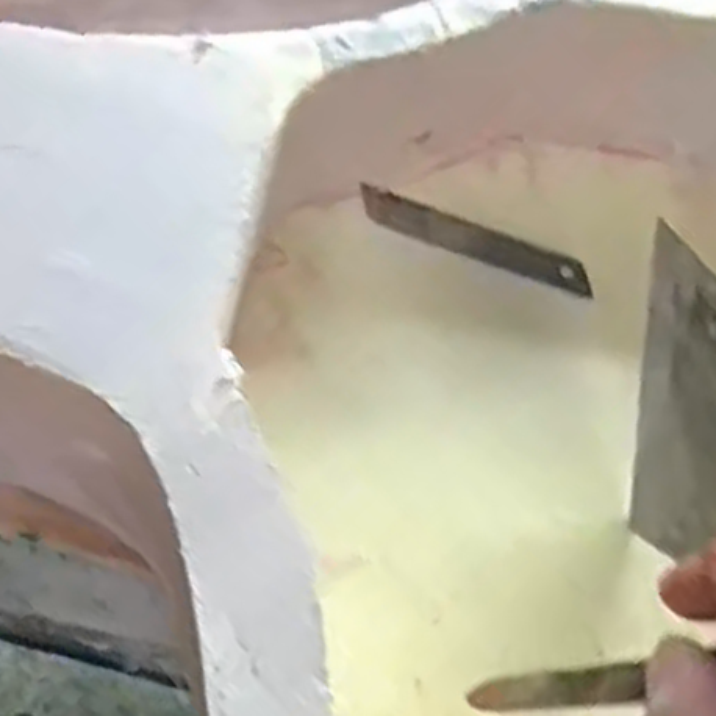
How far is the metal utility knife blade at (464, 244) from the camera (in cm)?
48.8
